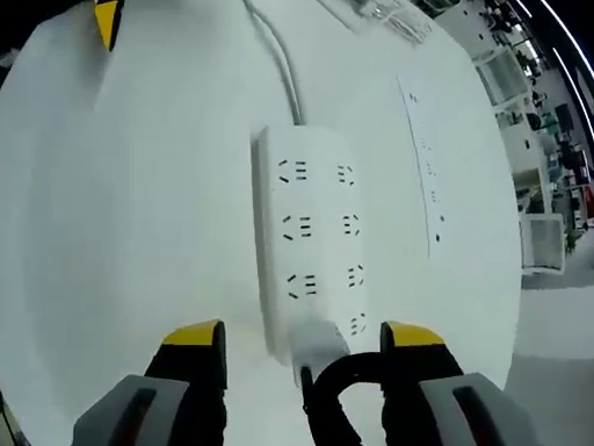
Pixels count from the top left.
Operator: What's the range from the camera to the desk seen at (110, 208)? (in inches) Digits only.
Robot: 5.9
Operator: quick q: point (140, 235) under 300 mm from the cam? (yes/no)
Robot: yes
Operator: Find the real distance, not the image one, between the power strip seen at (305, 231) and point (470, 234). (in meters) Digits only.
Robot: 0.348
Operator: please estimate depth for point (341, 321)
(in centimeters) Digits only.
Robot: 19.5
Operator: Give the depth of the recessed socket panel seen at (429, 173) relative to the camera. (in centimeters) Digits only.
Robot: 32.2
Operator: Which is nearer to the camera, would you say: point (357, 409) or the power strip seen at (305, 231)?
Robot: power strip seen at (305, 231)
